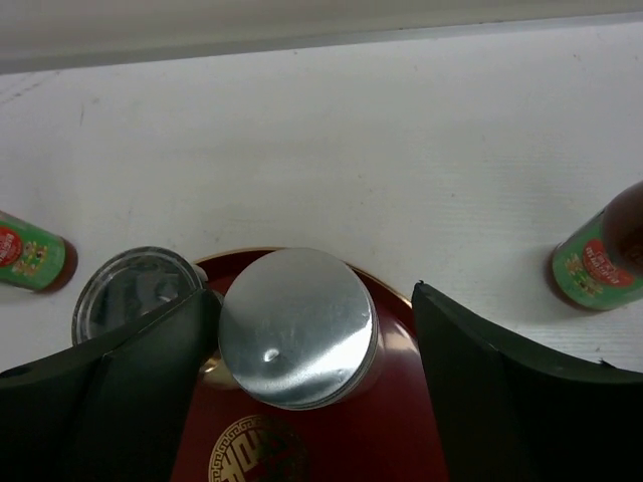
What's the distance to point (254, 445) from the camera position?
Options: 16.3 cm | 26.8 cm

26.8 cm

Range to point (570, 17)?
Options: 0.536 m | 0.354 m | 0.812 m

0.354 m

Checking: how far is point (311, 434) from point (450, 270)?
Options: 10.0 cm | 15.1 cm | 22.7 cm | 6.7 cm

15.1 cm

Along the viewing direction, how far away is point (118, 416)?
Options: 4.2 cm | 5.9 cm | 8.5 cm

8.5 cm

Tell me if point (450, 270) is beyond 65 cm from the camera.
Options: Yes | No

No

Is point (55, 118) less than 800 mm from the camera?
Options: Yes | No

Yes

